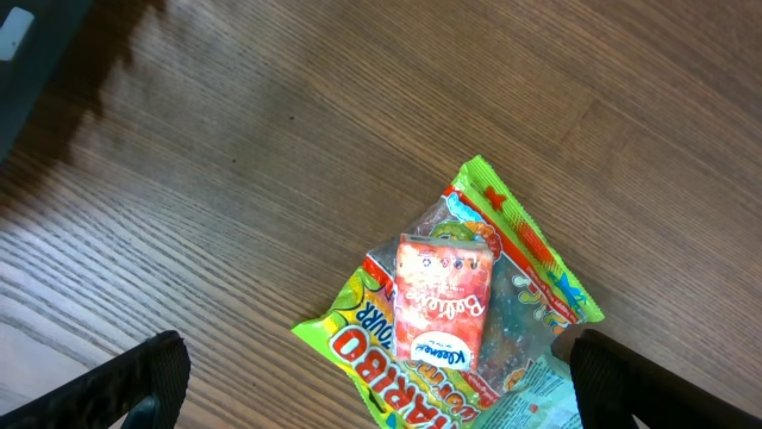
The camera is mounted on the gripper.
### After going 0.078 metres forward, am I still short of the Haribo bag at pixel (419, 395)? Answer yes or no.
Yes.

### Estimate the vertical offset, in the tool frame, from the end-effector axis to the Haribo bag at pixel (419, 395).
Down: 0.141 metres.

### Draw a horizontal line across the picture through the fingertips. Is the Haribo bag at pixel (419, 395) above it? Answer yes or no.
No.

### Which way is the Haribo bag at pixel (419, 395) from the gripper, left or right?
Right.

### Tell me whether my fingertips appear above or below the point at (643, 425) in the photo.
Above.

